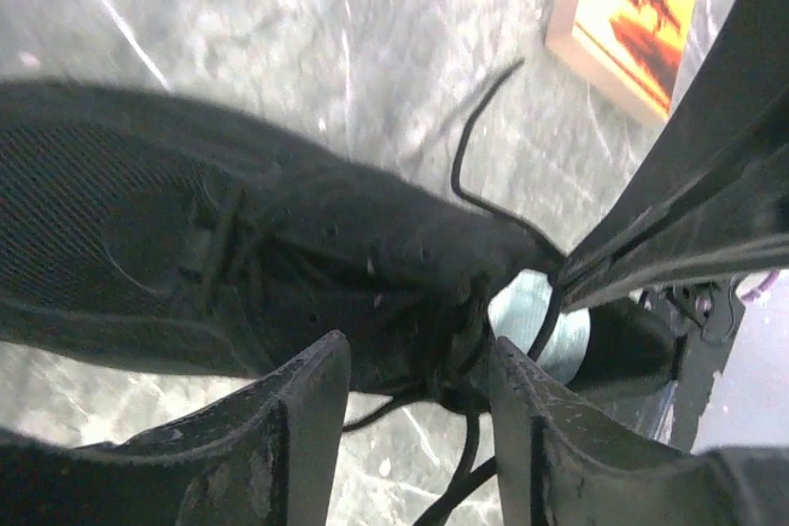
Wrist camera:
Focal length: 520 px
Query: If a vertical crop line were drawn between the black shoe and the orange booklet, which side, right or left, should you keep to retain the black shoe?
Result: left
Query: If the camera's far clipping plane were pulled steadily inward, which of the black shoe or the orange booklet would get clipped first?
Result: the orange booklet
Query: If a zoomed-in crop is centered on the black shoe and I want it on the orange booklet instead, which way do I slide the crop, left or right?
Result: right
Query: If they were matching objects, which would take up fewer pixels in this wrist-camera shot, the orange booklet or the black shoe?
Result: the orange booklet
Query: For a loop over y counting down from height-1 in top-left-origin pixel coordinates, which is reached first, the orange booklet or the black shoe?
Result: the black shoe
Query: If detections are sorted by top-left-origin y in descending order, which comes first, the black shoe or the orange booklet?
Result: the black shoe
